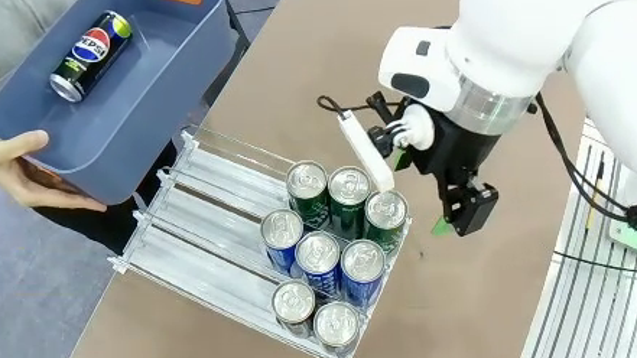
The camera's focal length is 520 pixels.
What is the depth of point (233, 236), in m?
0.76
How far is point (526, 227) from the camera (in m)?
0.73
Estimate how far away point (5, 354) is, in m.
1.66
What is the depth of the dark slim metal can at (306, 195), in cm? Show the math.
Actual span ≈ 4.7 cm
Endpoints: (288, 196), (327, 194)
Span in pixels = sqrt((327 - 288)^2 + (196 - 194)^2) = 39 px
Depth = focal length * actual span / span in pixels = 520 * 4.7 / 39 = 62.7 cm
